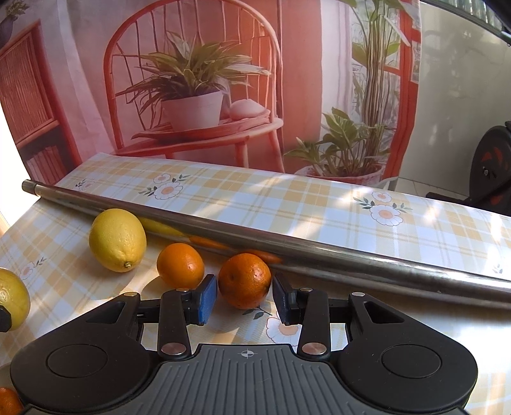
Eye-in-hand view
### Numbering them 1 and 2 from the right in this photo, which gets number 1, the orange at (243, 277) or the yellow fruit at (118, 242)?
The orange.

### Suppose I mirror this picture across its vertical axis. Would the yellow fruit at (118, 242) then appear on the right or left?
Right.

